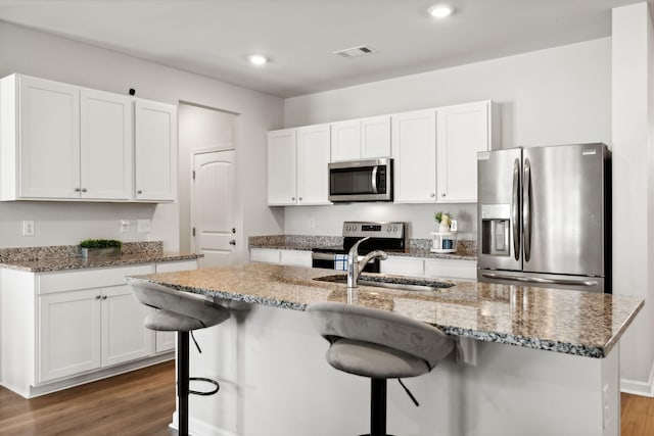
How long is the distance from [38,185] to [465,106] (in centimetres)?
342

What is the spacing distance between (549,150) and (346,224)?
2378 mm

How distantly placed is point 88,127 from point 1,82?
24.1 inches

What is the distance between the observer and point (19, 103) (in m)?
3.40

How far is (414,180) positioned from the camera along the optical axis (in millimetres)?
4676

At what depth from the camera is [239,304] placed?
2.57 metres

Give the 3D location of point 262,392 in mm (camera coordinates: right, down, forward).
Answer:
(-320, 863, 2465)

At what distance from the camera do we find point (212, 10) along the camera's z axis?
11.3 feet

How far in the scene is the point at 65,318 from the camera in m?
3.42

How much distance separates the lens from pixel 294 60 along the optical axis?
4547mm

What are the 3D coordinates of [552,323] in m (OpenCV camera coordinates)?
(0.70, 0.33, 1.55)

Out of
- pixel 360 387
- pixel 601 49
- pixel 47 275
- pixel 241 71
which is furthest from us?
pixel 241 71

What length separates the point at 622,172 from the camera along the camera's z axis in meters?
3.48

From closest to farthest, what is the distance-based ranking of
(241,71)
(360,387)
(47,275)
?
(360,387) → (47,275) → (241,71)

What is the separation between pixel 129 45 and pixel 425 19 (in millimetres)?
2386

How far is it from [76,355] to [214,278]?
5.31ft

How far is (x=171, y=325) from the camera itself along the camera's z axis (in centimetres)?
227

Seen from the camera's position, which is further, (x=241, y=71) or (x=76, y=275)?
(x=241, y=71)

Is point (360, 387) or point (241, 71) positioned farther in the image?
point (241, 71)

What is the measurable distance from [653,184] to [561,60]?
1279 mm

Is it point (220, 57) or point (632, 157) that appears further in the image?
point (220, 57)

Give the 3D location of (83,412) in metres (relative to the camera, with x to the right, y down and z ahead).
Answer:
(-1.51, 1.20, 3.10)

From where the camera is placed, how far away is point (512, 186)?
3.70 metres
